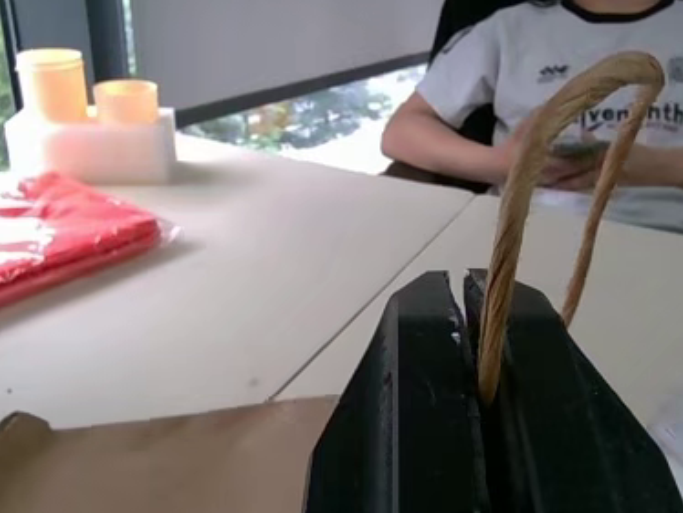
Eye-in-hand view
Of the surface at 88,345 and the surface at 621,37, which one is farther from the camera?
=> The surface at 621,37
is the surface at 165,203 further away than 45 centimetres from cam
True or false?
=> True
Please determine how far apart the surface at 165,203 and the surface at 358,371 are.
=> About 62.3 centimetres
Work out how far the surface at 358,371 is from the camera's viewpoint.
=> About 7.6 centimetres
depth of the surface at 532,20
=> About 109.7 centimetres
